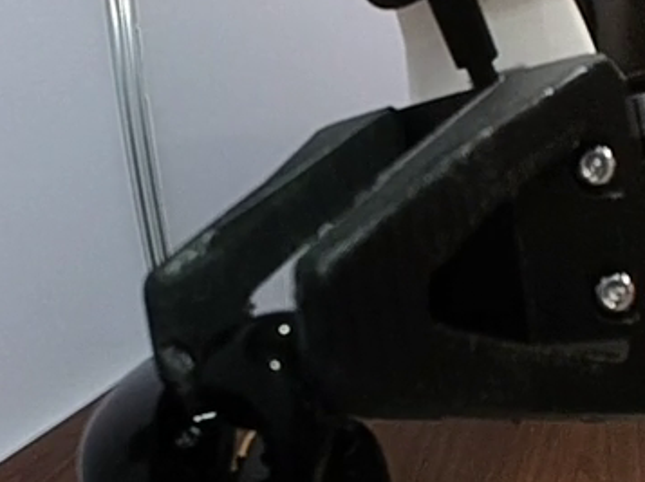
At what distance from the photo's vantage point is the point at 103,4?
0.841 meters

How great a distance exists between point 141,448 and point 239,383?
15 millimetres

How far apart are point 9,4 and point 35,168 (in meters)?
0.222

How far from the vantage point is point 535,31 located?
126 mm

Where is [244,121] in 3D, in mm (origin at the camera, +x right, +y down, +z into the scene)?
(-108, -166, 833)

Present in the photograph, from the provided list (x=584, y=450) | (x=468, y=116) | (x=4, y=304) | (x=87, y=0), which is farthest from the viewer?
(x=87, y=0)

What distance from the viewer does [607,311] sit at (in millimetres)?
94

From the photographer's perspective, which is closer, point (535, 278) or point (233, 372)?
point (233, 372)

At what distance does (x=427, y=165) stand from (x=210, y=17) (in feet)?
2.696

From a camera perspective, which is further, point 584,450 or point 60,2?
point 60,2

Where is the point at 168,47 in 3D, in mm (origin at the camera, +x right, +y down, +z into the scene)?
(-227, -288, 855)

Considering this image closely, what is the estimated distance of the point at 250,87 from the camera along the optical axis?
32.20 inches

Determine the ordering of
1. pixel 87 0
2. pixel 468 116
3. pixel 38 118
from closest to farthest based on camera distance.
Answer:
pixel 468 116 < pixel 38 118 < pixel 87 0

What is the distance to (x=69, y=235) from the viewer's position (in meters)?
0.784

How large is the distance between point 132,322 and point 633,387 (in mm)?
881

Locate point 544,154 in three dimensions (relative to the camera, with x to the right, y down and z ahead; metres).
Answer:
(0.031, -0.012, 0.080)

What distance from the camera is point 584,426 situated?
56.7cm

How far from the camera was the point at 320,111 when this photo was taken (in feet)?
2.570

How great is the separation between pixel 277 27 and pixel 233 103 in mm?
125

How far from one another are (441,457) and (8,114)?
64.3 cm

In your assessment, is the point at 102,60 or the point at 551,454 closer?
the point at 551,454

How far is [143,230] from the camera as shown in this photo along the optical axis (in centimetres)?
92.5

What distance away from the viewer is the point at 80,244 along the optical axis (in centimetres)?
80.3
